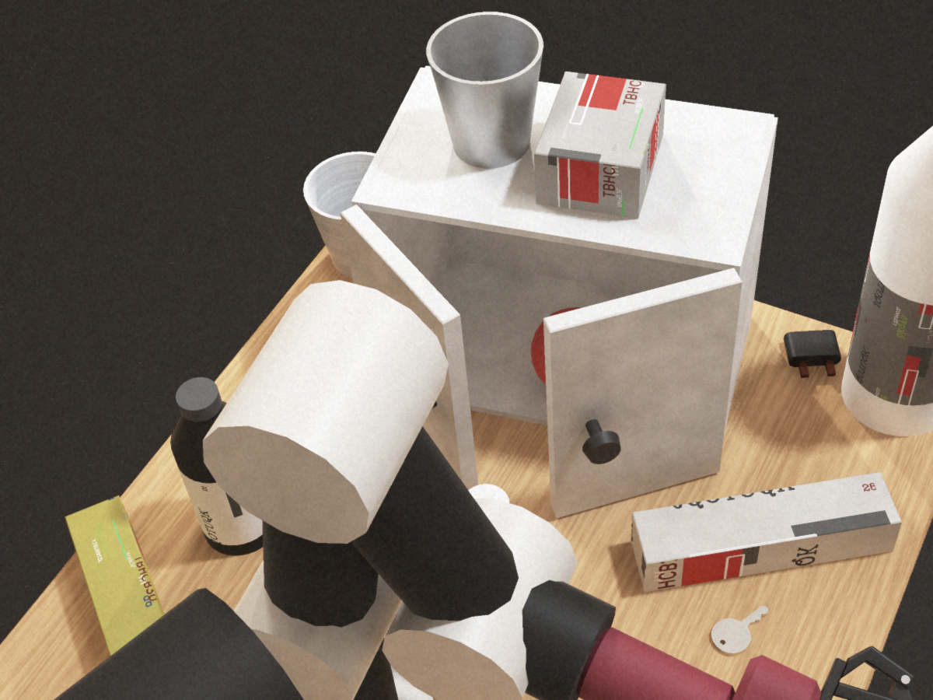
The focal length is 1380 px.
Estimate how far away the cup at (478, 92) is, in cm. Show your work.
True size: about 11.0 cm
Edges: (469, 164), (489, 11)
Size in pixels = sqrt((489 - 469)^2 + (164 - 11)^2) = 154 px
Distance = focal length * true size / size in pixels = 1380 * 11.0 / 154 = 98.6 cm
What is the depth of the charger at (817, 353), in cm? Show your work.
True size: about 4.3 cm
Edges: (787, 355), (839, 352)
Size in pixels = sqrt((839 - 787)^2 + (355 - 352)^2) = 52 px
Distance = focal length * true size / size in pixels = 1380 * 4.3 / 52 = 114.1 cm
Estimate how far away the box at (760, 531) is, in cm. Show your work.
True size: about 19.4 cm
Edges: (634, 553), (896, 509)
Size in pixels = sqrt((896 - 634)^2 + (553 - 509)^2) = 266 px
Distance = focal length * true size / size in pixels = 1380 * 19.4 / 266 = 100.6 cm
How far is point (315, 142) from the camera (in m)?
2.76
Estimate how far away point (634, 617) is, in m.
1.01
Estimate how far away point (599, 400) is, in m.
0.98
